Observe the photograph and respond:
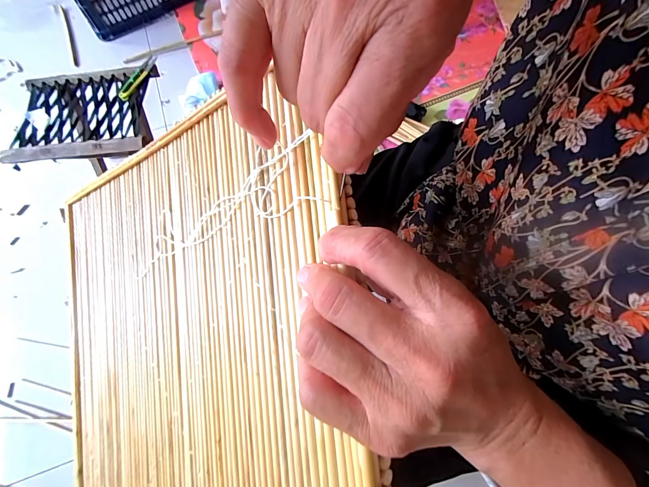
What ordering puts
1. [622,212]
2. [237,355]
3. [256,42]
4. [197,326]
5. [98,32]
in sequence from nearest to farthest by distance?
[256,42] → [622,212] → [237,355] → [197,326] → [98,32]

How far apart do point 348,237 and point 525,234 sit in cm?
11.1

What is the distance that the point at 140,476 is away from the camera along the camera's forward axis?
29.2cm

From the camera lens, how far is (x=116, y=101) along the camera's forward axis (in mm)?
638

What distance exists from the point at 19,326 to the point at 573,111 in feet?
3.35

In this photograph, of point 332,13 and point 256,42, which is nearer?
point 332,13

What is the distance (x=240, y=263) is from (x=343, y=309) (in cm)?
11.9

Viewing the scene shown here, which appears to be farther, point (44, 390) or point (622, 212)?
point (44, 390)

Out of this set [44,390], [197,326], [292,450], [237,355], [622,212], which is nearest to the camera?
[622,212]

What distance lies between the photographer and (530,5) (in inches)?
7.24

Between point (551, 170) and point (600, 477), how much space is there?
0.15 meters

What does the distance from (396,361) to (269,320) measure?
10.5cm

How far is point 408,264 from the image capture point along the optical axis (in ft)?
0.42

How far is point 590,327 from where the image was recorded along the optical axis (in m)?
0.17

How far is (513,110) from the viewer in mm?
201

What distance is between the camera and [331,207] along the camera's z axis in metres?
0.17

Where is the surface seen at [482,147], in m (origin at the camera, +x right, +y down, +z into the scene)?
(0.114, -0.069, 0.223)

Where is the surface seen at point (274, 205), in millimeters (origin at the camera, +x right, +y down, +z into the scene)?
(-33, -25, 207)

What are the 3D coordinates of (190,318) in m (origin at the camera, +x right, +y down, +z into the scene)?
(-0.112, 0.062, 0.259)

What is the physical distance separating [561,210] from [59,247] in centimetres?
98.7

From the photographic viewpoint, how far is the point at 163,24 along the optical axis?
1086 millimetres

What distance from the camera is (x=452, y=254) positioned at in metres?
0.27

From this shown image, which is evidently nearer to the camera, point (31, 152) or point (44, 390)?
point (31, 152)
